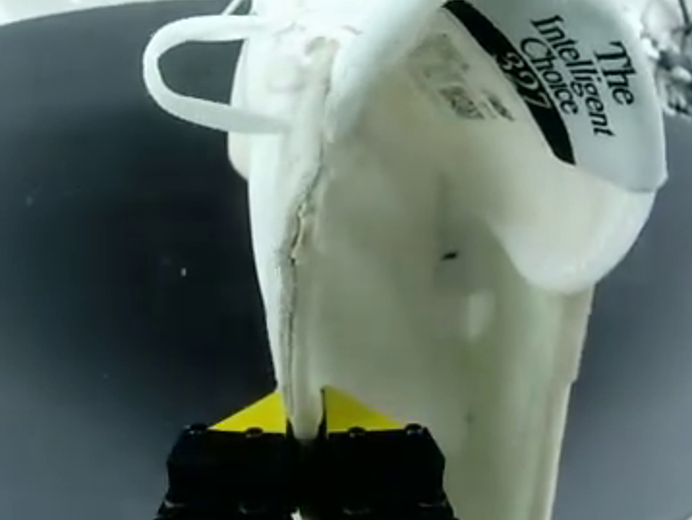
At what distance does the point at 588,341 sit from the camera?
21.6cm

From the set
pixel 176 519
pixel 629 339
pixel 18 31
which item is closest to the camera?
pixel 176 519

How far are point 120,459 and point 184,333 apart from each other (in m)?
0.08

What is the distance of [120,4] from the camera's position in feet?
0.58

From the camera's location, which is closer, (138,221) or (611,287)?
(138,221)

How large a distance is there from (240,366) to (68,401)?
0.10m

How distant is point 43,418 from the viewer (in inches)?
6.60

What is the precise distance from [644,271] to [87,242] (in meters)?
0.34

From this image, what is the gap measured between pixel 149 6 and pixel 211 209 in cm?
12.6

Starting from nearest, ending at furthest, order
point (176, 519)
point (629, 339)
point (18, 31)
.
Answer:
point (176, 519), point (18, 31), point (629, 339)

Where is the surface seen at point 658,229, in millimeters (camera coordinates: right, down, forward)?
(223, -17, 228)

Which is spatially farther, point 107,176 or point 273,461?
point 107,176

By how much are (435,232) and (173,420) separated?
0.503 feet

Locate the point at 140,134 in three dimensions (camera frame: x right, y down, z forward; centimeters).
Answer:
(-10.1, -6.2, 17.7)

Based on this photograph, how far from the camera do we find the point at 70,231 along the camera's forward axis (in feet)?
0.56

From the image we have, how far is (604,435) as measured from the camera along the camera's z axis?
0.22 m

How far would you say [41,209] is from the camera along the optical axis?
0.552 ft

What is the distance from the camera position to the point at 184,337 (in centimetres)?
18.1

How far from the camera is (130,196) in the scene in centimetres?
17.7

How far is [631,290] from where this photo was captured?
22.3 centimetres

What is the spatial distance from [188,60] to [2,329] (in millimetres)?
180

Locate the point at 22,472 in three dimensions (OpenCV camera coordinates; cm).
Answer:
(-19.0, 13.5, 16.4)
